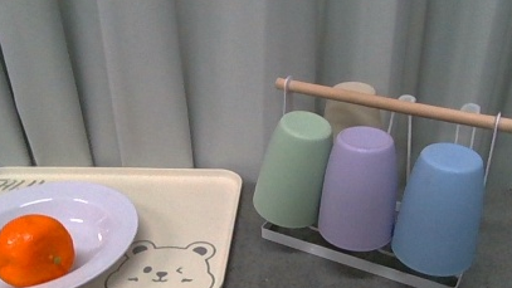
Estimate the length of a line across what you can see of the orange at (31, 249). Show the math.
True size ≈ 7.2 cm
Opposite edges: (24, 215), (39, 284)
Size in the image = √((39 - 24)² + (284 - 215)²) = 71 px
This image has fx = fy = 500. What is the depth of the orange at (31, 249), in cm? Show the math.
Distance from the camera = focal length · true size / size in the image = 500 · 7.2 / 71 = 50.7 cm
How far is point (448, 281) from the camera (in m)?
0.516
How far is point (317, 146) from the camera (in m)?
0.487
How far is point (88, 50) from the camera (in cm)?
65.5
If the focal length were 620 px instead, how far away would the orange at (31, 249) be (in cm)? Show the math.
Distance from the camera = focal length · true size / size in the image = 620 · 7.2 / 71 = 62.9 cm
